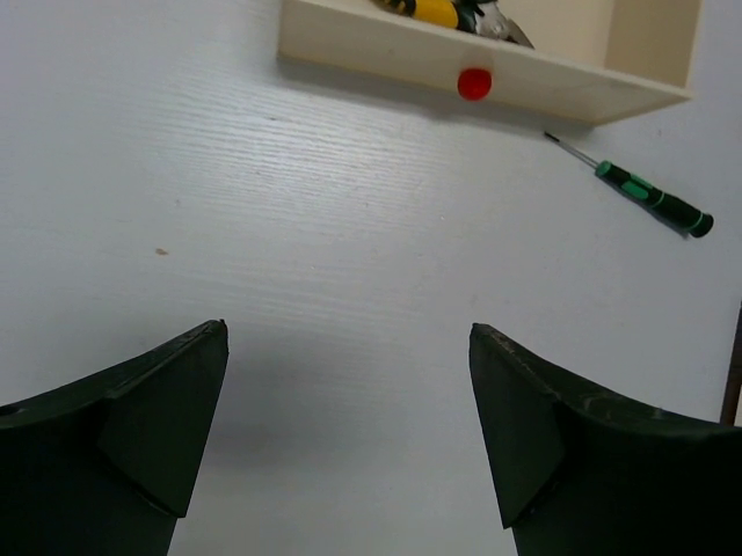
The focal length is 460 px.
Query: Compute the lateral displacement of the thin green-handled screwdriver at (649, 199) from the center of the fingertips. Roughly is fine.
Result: right 21 centimetres
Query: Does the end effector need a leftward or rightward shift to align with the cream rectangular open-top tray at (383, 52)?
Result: right
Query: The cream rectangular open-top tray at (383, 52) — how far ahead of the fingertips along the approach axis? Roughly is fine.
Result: 17 centimetres
